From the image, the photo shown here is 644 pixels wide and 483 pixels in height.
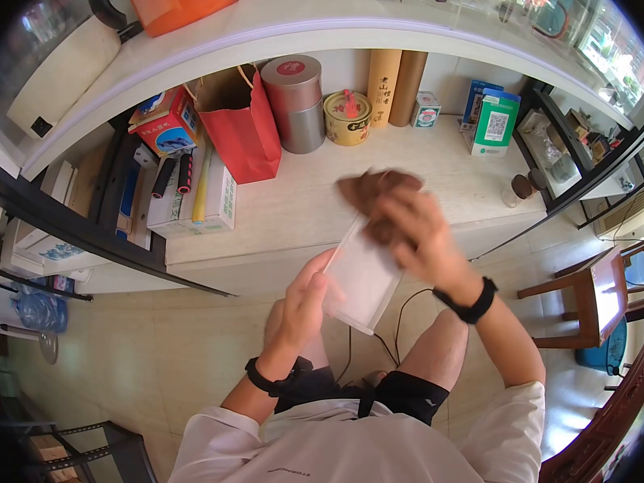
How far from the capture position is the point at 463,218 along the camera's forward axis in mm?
437

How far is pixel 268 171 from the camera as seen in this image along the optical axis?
46.6 centimetres

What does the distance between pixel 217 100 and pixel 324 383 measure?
649mm

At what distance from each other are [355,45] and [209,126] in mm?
277

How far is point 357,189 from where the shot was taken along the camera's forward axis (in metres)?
0.304

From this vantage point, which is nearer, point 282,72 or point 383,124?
point 282,72

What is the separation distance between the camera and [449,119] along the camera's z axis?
513mm

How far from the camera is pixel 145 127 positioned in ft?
1.096

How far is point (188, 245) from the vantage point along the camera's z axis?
17.65 inches

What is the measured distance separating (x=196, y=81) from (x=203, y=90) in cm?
2.5

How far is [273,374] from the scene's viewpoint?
30.3 cm

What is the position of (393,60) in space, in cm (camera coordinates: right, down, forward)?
(13.0, -32.7, 34.6)

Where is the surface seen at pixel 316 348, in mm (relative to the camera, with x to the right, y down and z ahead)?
(-12, 270, 582)

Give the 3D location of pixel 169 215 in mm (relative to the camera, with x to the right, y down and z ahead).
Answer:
(-277, -47, 388)

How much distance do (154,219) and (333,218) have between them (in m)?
0.341

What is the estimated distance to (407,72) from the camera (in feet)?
1.216

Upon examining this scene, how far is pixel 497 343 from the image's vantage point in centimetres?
25.0

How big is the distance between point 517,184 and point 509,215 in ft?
0.277

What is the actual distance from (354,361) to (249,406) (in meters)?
0.564
